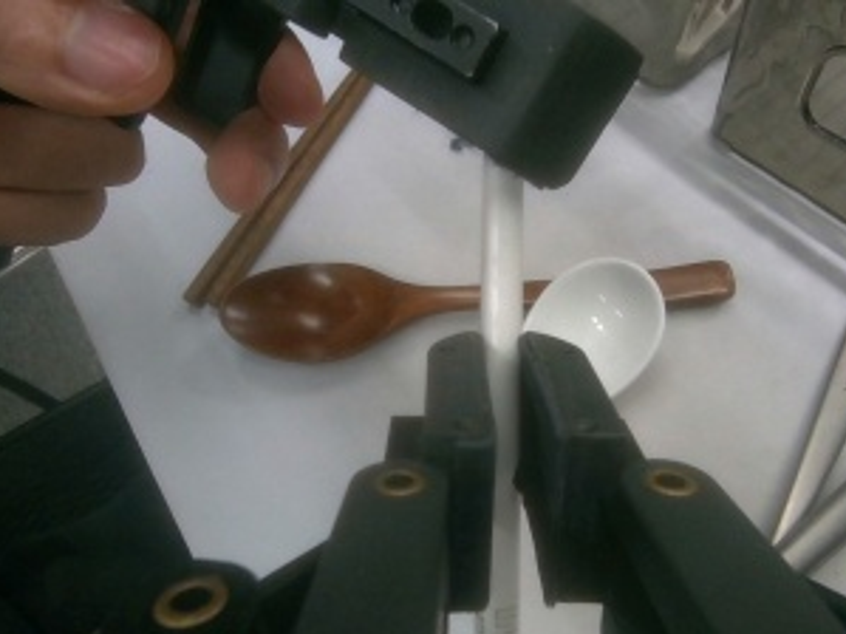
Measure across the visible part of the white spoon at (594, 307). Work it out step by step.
True size ≈ 4.0 cm
Endpoints: (557, 278), (653, 353)
Size in pixels = √((653 - 557)² + (353 - 278)²) = 122 px
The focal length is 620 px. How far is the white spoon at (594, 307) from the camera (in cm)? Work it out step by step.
Distance from the camera = focal length · true size / size in pixels = 620 · 4.0 / 122 = 20.3 cm
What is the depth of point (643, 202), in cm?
23.9
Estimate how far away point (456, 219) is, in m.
0.249
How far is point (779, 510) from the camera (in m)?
0.180
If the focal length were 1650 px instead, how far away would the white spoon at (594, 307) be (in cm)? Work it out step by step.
Distance from the camera = focal length · true size / size in pixels = 1650 · 4.0 / 122 = 54.1 cm
